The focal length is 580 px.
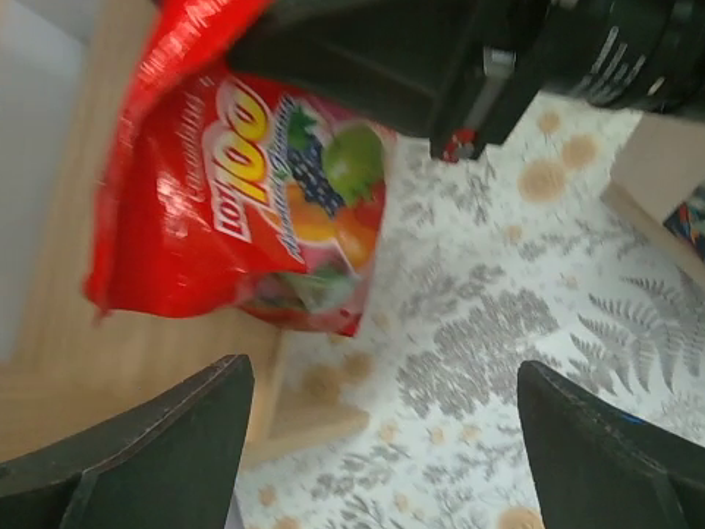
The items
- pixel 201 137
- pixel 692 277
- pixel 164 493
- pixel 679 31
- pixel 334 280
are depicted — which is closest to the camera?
pixel 164 493

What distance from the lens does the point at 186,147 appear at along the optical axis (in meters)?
0.21

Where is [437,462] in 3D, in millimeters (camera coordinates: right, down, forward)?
(76, 177, 502)

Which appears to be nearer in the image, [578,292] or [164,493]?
[164,493]

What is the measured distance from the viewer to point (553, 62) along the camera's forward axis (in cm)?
17.8

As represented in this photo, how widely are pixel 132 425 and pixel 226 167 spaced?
142 millimetres

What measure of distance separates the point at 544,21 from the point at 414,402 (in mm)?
405

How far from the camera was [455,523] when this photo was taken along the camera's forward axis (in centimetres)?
48.8

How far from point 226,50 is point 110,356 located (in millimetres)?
239

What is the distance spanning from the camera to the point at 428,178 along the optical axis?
548 millimetres

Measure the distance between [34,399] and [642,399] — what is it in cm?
43.6

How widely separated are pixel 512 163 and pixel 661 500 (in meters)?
0.48

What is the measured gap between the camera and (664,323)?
456 millimetres

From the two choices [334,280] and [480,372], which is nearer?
[334,280]

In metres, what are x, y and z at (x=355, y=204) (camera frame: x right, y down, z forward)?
(0.002, -0.028, 0.272)

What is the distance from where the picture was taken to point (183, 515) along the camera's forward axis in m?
0.10

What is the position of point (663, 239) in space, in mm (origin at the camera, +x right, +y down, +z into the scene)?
(250, -20, 448)

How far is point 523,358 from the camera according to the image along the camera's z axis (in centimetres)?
49.1

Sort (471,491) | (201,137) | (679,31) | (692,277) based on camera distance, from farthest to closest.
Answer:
(471,491), (692,277), (201,137), (679,31)

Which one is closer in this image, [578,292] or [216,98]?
[216,98]

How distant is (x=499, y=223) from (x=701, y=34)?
1.132 feet

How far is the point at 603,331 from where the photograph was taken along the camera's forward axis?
472mm

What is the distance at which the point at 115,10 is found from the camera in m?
0.42
